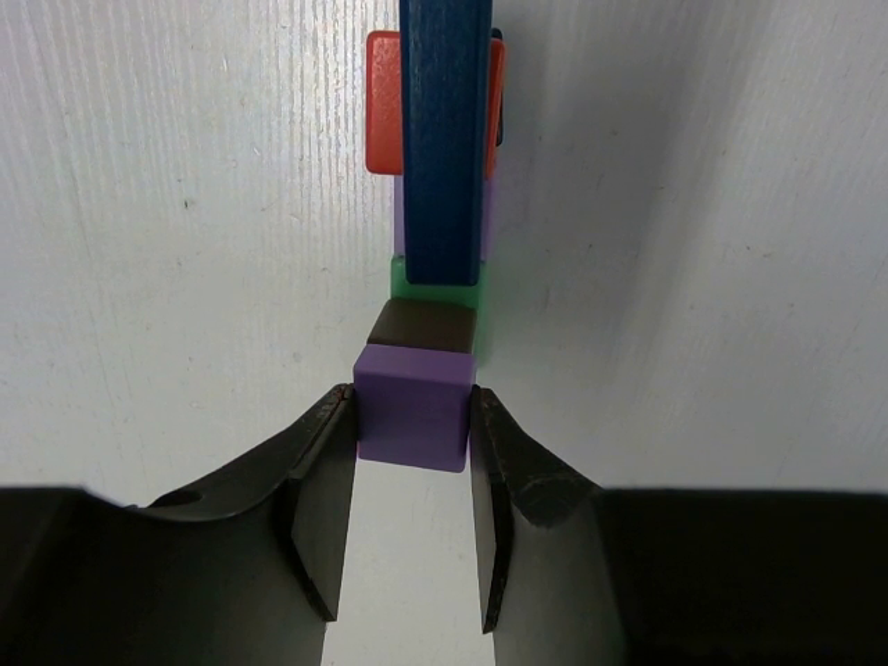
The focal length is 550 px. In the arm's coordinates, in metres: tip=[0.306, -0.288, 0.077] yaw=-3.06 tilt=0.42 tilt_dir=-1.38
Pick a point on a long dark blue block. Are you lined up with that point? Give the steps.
Long dark blue block: pixel (446, 33)
Where the gripper would land: (414, 399)
Offset right in the picture ≈ 0.009 m
Offset up in the picture ≈ 0.088 m
Picture right, in the arm's axes = (cos(yaw), sin(yaw)) = (cos(-3.06), sin(-3.06)) = (-0.997, -0.082)
Picture up, in the arm's axes = (-sin(yaw), cos(yaw)) = (0.082, -0.997)
Move = offset right × picture right + offset up × picture up = 0.009 × (-0.997, -0.082) + 0.088 × (0.082, -0.997) = (-0.002, -0.088) m
Target = tip + move = (0.306, -0.288) + (-0.002, -0.088) = (0.304, -0.376) m
Distance to move = √((-0.002)² + (-0.088)²) = 0.088 m
Lined up (within 0.02 m)? 0.088 ≥ 0.02, so no
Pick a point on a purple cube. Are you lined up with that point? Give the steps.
Purple cube: pixel (411, 391)
Where the gripper would land: (414, 399)
Offset right in the picture ≈ 0.001 m
Offset up in the picture ≈ 0.010 m
Picture right, in the arm's axes = (cos(yaw), sin(yaw)) = (cos(-3.06), sin(-3.06)) = (-0.997, -0.082)
Picture up, in the arm's axes = (-sin(yaw), cos(yaw)) = (0.082, -0.997)
Move = offset right × picture right + offset up × picture up = 0.001 × (-0.997, -0.082) + 0.010 × (0.082, -0.997) = (0.000, -0.010) m
Target = tip + move = (0.306, -0.288) + (0.000, -0.010) = (0.306, -0.298) m
Distance to move = √(0.000² + (-0.010)²) = 0.010 m
Lined up (within 0.02 m)? 0.010 < 0.02, so yes
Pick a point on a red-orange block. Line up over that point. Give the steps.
Red-orange block: pixel (383, 156)
Where the gripper would land: (414, 399)
Offset right in the picture ≈ -0.006 m
Offset up in the picture ≈ 0.064 m
Picture right, in the arm's axes = (cos(yaw), sin(yaw)) = (cos(-3.06), sin(-3.06)) = (-0.997, -0.082)
Picture up, in the arm's axes = (-sin(yaw), cos(yaw)) = (0.082, -0.997)
Move = offset right × picture right + offset up × picture up = -0.006 × (-0.997, -0.082) + 0.064 × (0.082, -0.997) = (0.011, -0.063) m
Target = tip + move = (0.306, -0.288) + (0.011, -0.063) = (0.317, -0.351) m
Distance to move = √(0.011² + (-0.063)²) = 0.064 m
Lined up already (within 0.02 m)? 0.064 ≥ 0.02, so no
